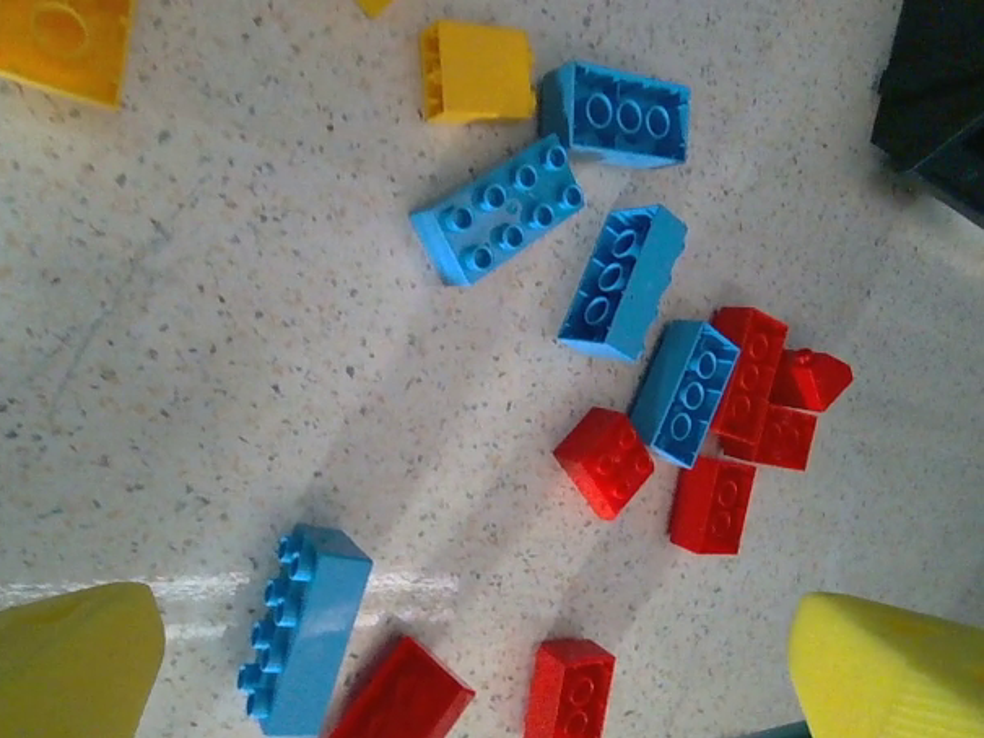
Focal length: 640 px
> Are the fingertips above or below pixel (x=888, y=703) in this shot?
Above
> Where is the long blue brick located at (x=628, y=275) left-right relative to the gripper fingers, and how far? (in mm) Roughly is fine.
Right: 65 millimeters
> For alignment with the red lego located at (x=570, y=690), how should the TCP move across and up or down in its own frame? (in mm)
Right: 45 millimeters, down: 178 millimeters
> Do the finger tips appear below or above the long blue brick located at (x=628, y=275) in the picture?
Below
